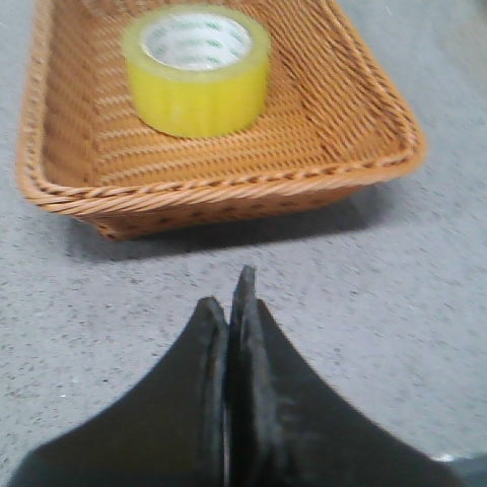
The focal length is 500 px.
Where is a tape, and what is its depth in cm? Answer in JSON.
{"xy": [198, 58], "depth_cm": 40.9}
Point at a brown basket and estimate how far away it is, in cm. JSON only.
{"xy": [335, 132], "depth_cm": 37.3}
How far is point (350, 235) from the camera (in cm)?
33.8
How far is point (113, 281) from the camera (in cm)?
30.9
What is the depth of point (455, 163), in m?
0.388
